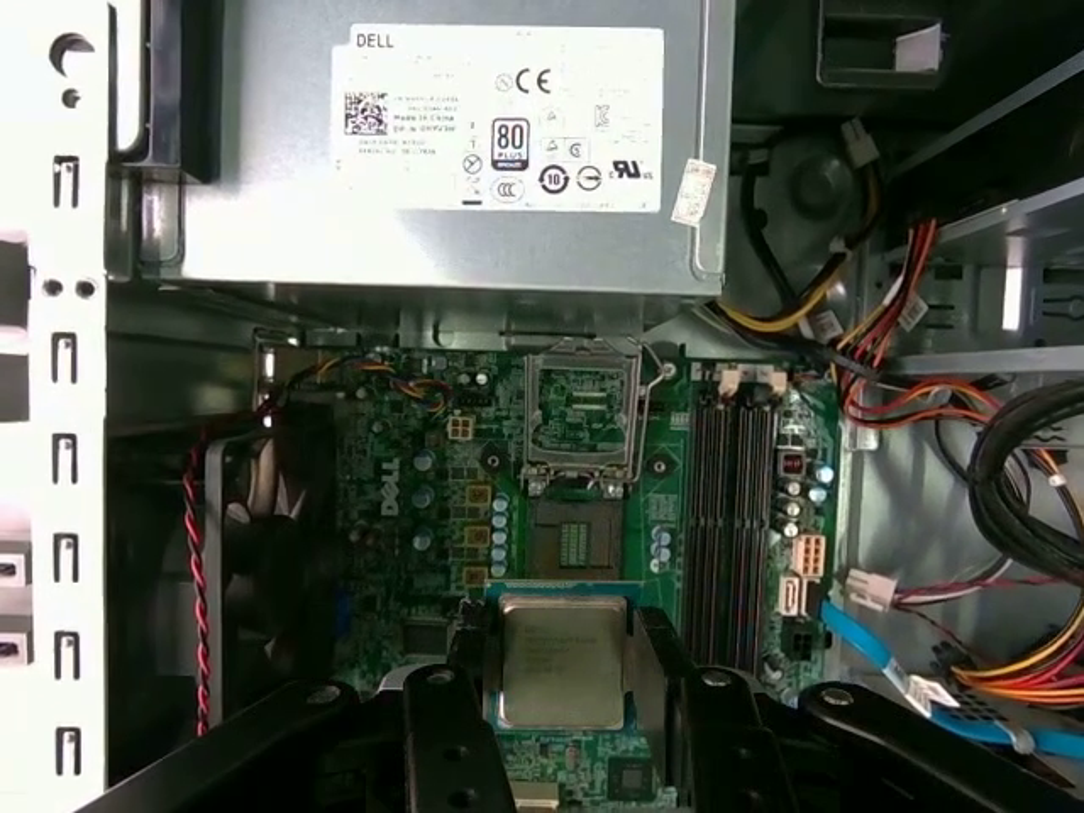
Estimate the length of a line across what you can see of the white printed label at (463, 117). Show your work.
Actual span ≈ 7.8 cm
Edges: (330, 115), (661, 120)
Span in the image = √((661 − 330)² + (120 − 115)²) = 331 px
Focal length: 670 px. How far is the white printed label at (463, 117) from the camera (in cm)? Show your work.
Distance = focal length × actual span / span in the image = 670 × 7.8 / 331 = 15.8 cm
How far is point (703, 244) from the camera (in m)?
0.158
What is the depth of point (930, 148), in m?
0.266
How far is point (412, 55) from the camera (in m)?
0.156
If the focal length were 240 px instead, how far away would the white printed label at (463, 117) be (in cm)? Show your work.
Distance = focal length × actual span / span in the image = 240 × 7.8 / 331 = 5.7 cm
